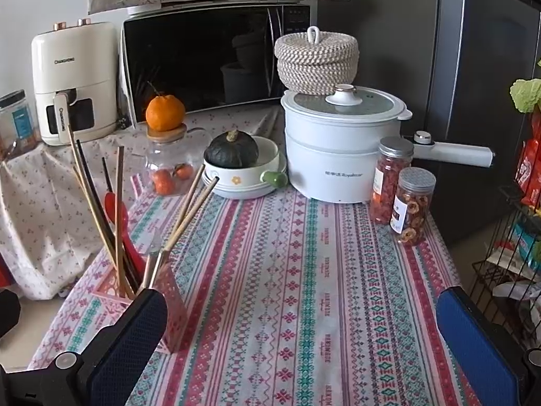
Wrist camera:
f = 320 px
The dark squash located at 233,149 measures 9.8 centimeters across.
Looking through the camera, the dark squash located at 233,149 is about 57.9 centimeters away.
